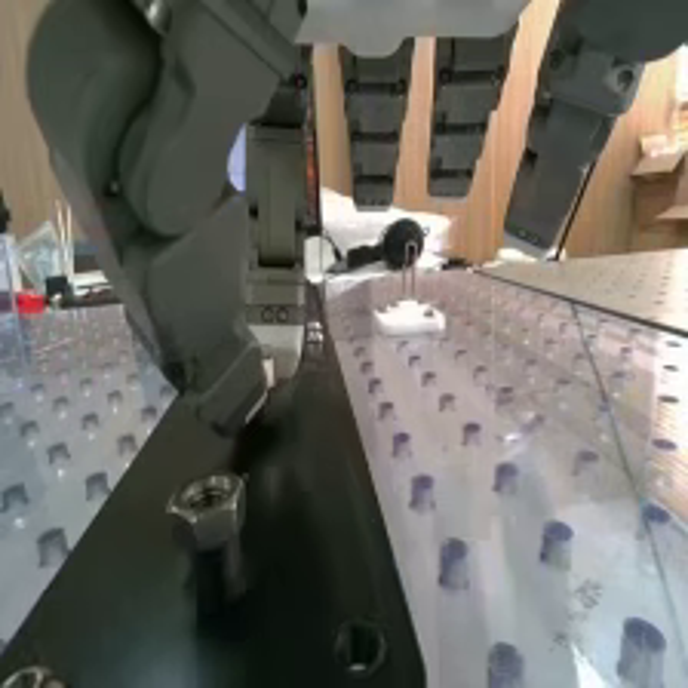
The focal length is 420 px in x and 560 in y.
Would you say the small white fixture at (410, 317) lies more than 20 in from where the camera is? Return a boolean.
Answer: false
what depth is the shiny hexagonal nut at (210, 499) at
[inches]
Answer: 3.1
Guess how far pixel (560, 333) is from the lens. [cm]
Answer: 23.7
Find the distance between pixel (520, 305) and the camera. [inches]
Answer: 12.1
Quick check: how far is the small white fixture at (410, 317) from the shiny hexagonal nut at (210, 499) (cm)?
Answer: 19.9
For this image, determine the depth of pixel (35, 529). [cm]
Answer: 11.3
